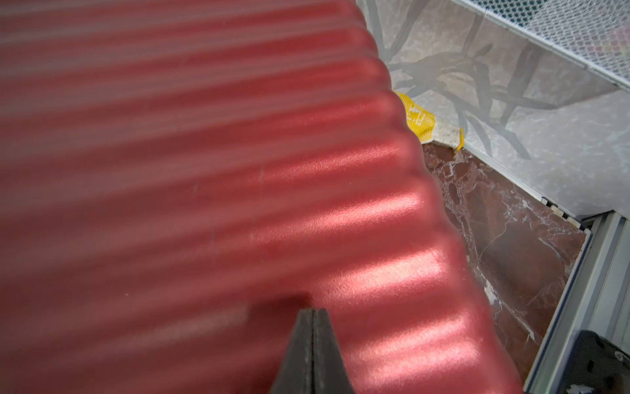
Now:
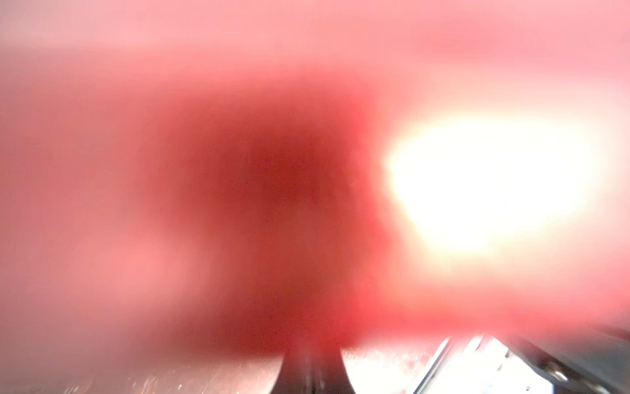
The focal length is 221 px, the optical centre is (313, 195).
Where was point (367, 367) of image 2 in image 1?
out of view
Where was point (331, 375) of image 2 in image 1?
on the gripper
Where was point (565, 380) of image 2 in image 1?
moved
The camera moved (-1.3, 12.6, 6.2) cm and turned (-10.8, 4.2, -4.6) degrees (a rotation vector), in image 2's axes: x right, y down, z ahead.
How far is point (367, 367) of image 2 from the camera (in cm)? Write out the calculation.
In image 1: out of view, so can't triangulate
Depth ≈ 24.0 cm
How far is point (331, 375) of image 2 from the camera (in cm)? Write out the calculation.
In image 1: it moves with the camera, so can't triangulate
Depth ≈ 6.1 cm
